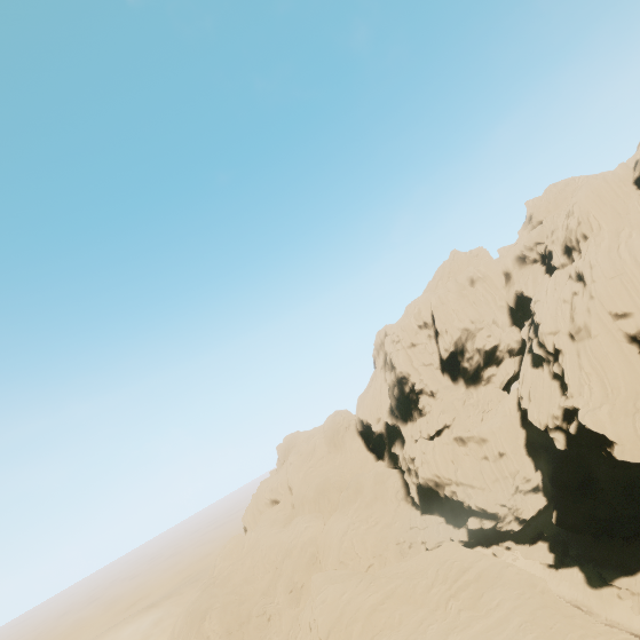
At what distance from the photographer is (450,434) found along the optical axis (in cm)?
6156

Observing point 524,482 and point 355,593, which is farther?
point 524,482

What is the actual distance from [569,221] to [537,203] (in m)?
23.4

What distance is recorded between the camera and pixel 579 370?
44099 mm

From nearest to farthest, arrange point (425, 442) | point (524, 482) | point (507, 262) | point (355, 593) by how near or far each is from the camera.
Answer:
point (355, 593) → point (524, 482) → point (425, 442) → point (507, 262)

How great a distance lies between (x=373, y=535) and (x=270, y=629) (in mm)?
22248

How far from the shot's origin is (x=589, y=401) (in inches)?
1614

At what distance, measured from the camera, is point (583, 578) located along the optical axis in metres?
46.2

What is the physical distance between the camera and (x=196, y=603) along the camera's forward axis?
64562 mm

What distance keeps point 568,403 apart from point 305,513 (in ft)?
188

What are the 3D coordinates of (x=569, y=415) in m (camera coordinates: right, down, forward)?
(30.73, 11.69, 45.12)

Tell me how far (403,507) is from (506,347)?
3552 cm

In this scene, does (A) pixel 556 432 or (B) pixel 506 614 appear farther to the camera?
(A) pixel 556 432

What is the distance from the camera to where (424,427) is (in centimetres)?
6372

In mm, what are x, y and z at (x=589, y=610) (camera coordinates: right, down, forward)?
(31625, 34137, 43394)

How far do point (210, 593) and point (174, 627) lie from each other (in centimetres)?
812

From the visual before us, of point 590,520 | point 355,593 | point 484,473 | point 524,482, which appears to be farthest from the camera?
point 484,473

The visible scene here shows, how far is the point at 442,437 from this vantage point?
59876 millimetres

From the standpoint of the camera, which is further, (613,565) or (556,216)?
(556,216)

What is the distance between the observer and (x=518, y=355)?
6881 cm

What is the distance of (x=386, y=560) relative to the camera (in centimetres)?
6339

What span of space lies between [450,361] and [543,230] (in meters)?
28.8

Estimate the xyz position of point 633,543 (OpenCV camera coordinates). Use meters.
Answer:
(37.94, 26.97, 44.53)
